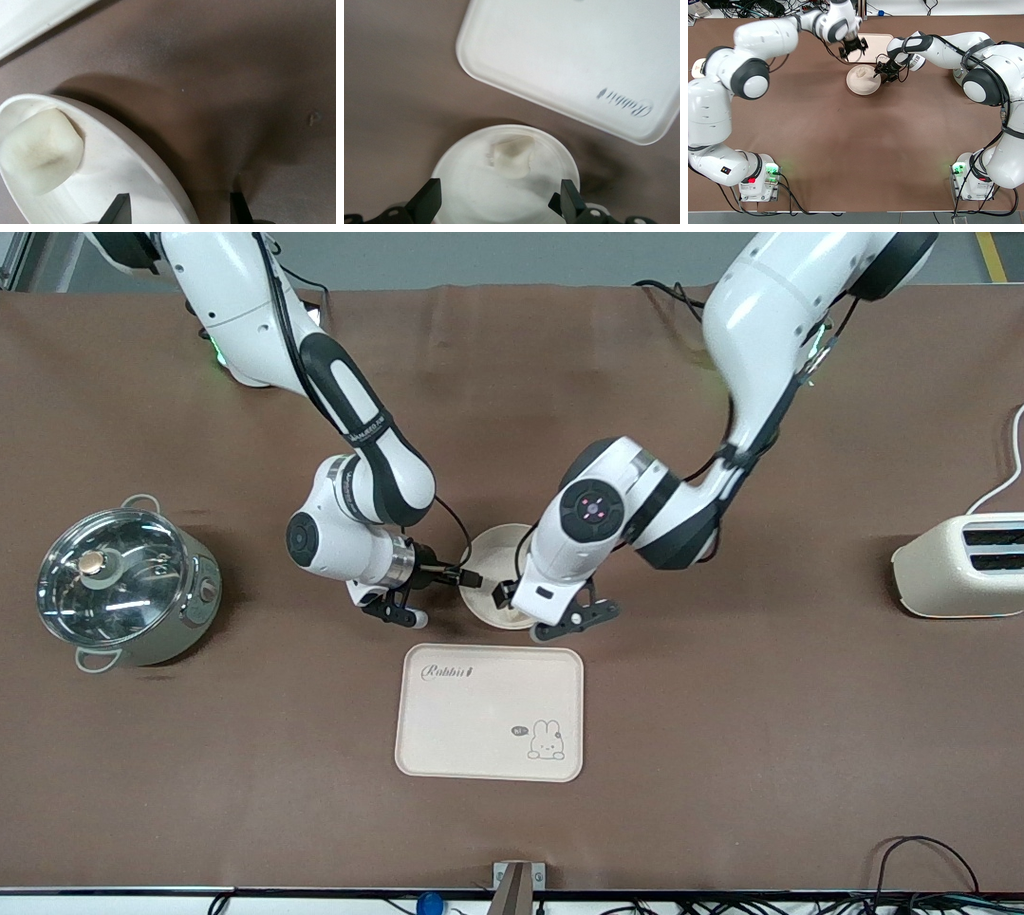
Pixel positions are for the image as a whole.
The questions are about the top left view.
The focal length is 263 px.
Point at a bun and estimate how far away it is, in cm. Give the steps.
Location: (40, 151)
Endpoints: (14, 176), (73, 125)
Size in pixels = sqrt((73 - 14)^2 + (176 - 125)^2) = 78 px
Real size: about 5.4 cm
Depth = focal length * real size / size in pixels = 263 * 5.4 / 78 = 18.2 cm
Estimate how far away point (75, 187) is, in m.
0.234
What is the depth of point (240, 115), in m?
0.130
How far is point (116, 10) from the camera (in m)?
0.137
